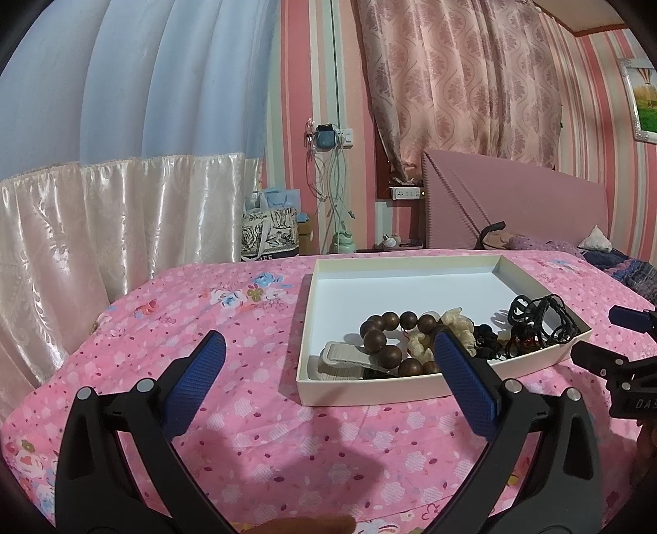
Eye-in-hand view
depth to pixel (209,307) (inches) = 11.8
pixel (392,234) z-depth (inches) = 49.3
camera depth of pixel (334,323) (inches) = 11.2
